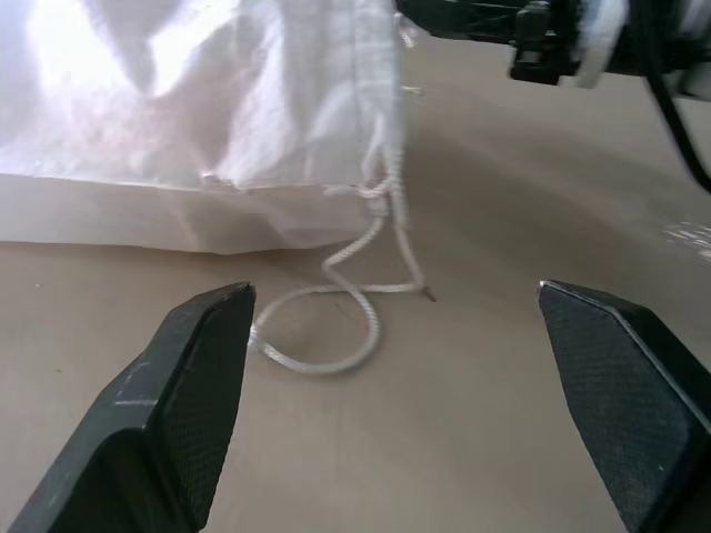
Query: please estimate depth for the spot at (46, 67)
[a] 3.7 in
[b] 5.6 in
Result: [b] 5.6 in
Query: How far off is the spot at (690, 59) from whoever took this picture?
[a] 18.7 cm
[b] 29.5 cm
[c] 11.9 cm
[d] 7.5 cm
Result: [a] 18.7 cm
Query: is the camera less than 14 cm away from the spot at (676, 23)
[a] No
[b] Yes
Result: [a] No
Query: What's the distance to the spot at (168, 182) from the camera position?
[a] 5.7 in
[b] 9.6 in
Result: [a] 5.7 in
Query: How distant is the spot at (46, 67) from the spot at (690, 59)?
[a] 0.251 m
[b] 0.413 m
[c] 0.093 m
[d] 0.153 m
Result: [a] 0.251 m
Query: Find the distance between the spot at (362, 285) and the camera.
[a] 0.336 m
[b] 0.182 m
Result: [b] 0.182 m
